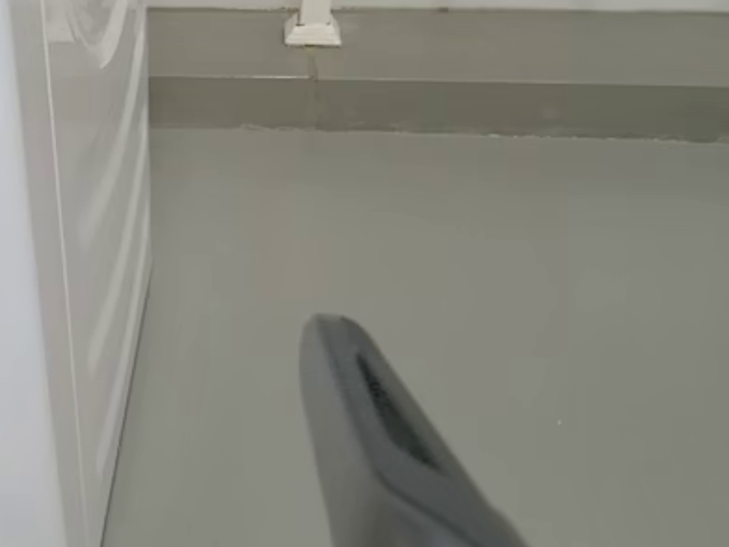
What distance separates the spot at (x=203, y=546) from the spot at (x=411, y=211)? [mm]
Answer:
About 516 millimeters, straight-line.
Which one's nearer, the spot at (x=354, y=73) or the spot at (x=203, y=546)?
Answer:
The spot at (x=203, y=546), I think.
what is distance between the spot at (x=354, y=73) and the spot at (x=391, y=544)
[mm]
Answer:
Approximately 1186 millimeters.
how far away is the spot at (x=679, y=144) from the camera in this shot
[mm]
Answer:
That's 1271 millimeters.
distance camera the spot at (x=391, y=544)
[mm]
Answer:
Close to 84 millimeters.
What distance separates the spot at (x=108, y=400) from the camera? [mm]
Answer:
Maybe 640 millimeters.
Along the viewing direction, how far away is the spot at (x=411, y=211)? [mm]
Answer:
I'd estimate 1083 millimeters.
